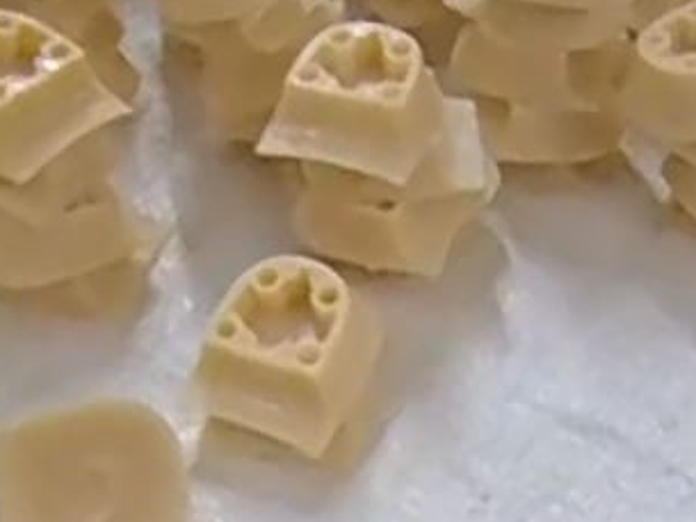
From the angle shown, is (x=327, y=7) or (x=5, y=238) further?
(x=327, y=7)

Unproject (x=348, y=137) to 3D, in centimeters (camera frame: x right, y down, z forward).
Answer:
(0.0, -3.0, 35.7)

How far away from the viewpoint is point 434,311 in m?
0.39

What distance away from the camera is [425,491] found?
34.7 cm

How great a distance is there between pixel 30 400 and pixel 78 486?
0.06m

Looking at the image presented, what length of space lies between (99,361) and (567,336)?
0.391ft

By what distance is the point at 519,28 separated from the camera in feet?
1.30

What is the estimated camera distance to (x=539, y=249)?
1.318 ft

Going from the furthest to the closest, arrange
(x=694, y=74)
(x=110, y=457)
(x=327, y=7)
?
(x=327, y=7) > (x=694, y=74) > (x=110, y=457)

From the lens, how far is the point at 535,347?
377 mm

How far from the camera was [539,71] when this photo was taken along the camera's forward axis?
1.309 feet

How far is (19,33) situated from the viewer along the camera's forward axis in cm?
37.8

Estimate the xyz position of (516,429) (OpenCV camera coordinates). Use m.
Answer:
(0.041, 0.042, 0.358)

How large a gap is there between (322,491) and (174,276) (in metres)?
0.08

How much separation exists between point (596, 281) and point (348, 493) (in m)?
0.09

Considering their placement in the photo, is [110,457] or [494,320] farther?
[494,320]

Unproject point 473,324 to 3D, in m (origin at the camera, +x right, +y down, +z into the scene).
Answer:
(0.033, 0.017, 0.383)

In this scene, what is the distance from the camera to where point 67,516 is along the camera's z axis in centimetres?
32.4

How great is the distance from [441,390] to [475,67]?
0.321 feet

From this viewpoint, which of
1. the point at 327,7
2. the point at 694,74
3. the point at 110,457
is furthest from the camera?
the point at 327,7

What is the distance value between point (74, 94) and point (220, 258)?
0.07 metres

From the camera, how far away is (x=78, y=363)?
0.38 meters
